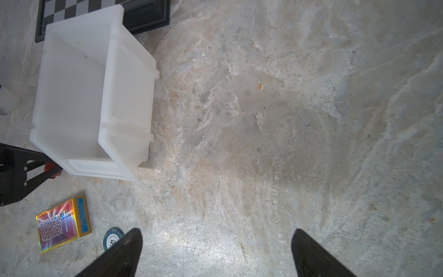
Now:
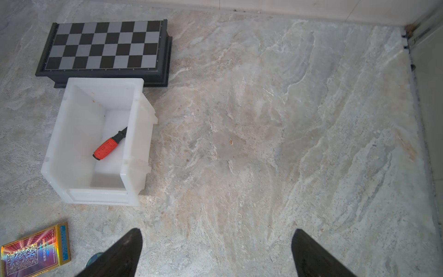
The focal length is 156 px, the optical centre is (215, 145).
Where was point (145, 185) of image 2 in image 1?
[149, 155]
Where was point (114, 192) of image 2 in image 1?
[107, 164]
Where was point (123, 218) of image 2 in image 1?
[133, 192]
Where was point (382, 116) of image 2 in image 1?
out of view
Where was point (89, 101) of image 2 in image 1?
[78, 57]
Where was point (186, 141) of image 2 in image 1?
[197, 94]
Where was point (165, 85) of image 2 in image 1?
[167, 22]
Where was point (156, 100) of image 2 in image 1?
[157, 46]
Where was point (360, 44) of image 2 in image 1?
out of view
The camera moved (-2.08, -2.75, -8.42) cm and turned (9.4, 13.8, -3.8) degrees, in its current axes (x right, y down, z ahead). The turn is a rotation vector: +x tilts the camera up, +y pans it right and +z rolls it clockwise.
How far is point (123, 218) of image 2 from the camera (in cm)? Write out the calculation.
Same point in image 1: (133, 192)
Lens distortion: small, but non-square pixels can throw off triangulation
Depth ≈ 26.9 cm
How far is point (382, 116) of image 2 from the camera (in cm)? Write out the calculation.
Same point in image 1: out of view, so can't triangulate
Depth ≈ 30.0 cm
